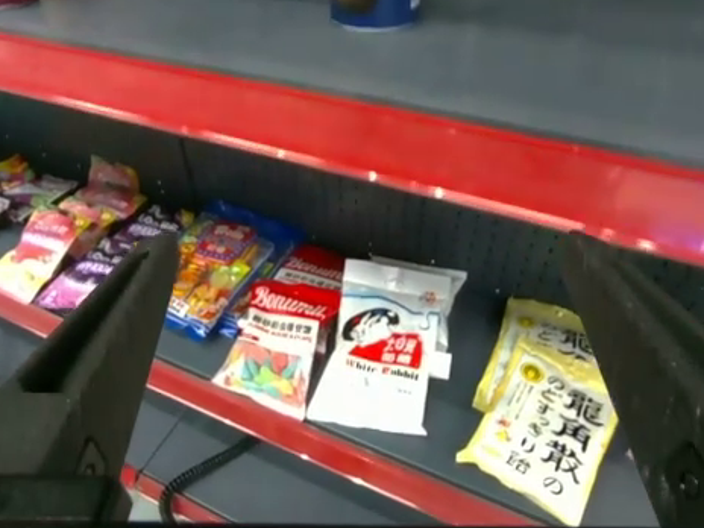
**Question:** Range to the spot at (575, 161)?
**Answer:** 0.242 metres

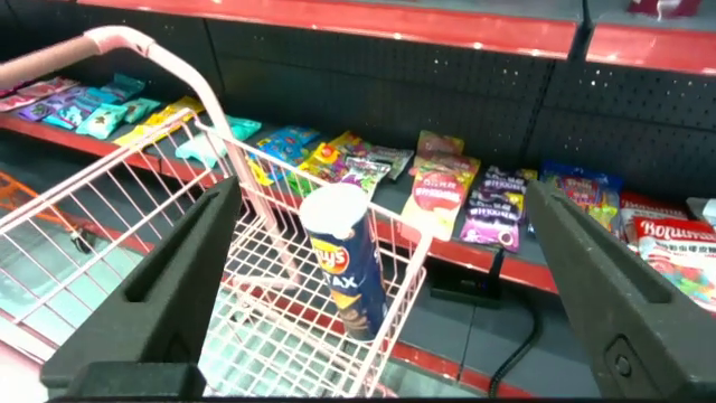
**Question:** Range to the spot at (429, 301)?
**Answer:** 1.054 metres

